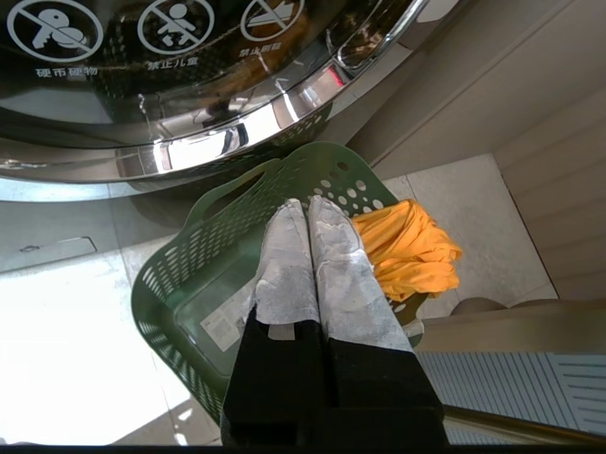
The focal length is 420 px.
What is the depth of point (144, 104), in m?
0.351
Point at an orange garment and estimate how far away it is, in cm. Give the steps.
Location: (406, 249)
Edges: (394, 205), (432, 296)
Apparent size = √((432 - 394)² + (296 - 205)²) = 99 px
Physical size ≈ 13.6 cm
Distance = focal length × physical size / apparent size = 420 × 13.6 / 99 = 57.7 cm
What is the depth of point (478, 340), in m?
0.541
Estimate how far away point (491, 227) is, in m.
1.008
